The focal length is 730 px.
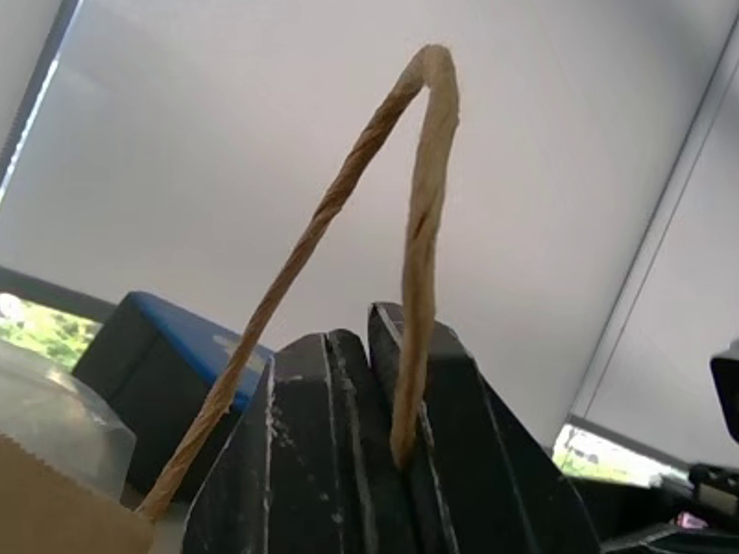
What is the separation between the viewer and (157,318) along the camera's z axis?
62.0 centimetres

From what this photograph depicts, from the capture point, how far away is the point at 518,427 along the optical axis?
0.227 ft

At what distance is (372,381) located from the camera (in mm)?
76

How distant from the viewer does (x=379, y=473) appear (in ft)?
0.208

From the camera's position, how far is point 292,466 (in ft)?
0.199

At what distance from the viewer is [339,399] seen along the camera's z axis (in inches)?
2.75

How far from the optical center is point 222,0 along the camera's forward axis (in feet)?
2.854

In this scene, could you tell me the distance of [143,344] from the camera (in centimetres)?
61.6

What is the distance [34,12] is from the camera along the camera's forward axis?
0.717 m
